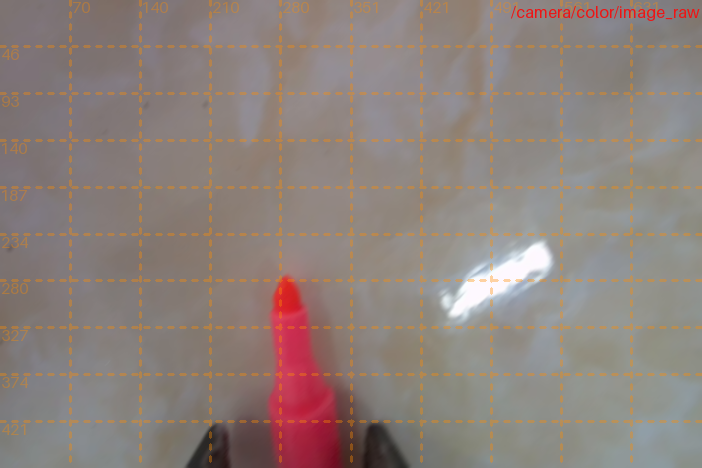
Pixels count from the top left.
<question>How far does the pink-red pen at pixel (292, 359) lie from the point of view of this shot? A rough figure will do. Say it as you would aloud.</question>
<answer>nine centimetres</answer>
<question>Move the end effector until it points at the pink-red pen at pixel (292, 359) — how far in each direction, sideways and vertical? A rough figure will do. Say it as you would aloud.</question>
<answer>left zero centimetres, up two centimetres</answer>
